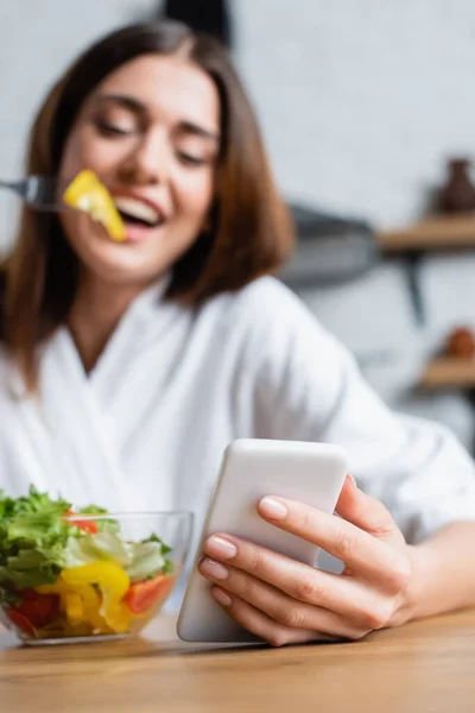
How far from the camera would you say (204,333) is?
145cm

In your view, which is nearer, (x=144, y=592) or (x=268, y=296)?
(x=144, y=592)

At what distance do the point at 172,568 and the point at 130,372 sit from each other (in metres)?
0.61

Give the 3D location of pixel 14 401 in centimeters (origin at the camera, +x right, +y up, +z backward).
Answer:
(-31, -6, -146)

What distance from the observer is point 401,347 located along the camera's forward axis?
3.00 meters

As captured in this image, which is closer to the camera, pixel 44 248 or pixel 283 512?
pixel 283 512

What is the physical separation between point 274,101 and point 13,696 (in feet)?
8.82

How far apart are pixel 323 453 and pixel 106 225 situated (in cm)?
75

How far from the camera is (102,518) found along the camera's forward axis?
78 centimetres

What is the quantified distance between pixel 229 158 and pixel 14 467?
530mm

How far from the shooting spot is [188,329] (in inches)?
58.4

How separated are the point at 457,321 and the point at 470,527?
204cm

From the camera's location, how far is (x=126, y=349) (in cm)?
145

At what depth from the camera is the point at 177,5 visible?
3.07m

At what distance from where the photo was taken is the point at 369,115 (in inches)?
120

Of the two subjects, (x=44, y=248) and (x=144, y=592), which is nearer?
(x=144, y=592)

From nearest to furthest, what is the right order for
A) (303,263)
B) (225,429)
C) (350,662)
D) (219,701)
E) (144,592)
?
(219,701)
(350,662)
(144,592)
(225,429)
(303,263)

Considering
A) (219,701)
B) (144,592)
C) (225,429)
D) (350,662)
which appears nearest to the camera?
(219,701)

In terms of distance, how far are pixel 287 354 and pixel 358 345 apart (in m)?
1.66

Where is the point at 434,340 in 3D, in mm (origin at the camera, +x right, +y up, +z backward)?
(564, 46, -2992)

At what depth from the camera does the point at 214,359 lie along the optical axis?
1.44m

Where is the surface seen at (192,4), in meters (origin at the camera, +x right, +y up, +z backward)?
(-0.13, 1.04, -3.09)

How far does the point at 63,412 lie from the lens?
4.69 ft
